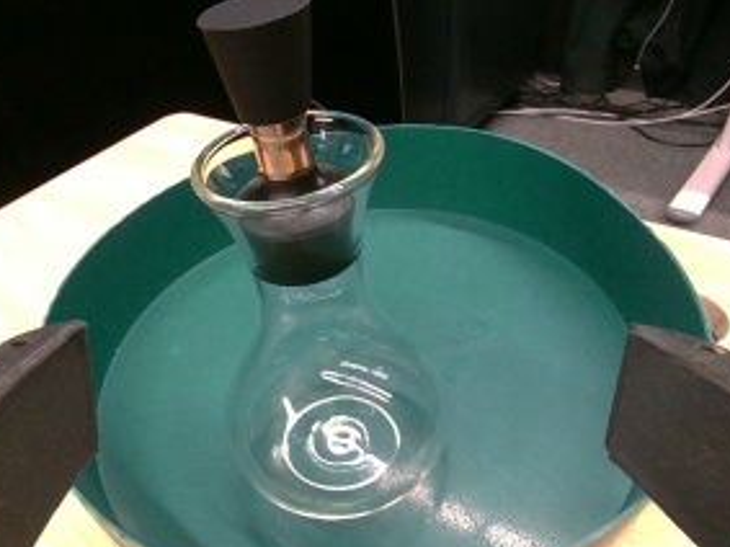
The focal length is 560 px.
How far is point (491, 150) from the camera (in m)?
0.318
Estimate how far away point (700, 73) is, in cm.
159.3
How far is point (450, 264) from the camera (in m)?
0.327
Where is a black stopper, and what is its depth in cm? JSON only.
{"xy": [254, 27], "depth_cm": 12.3}
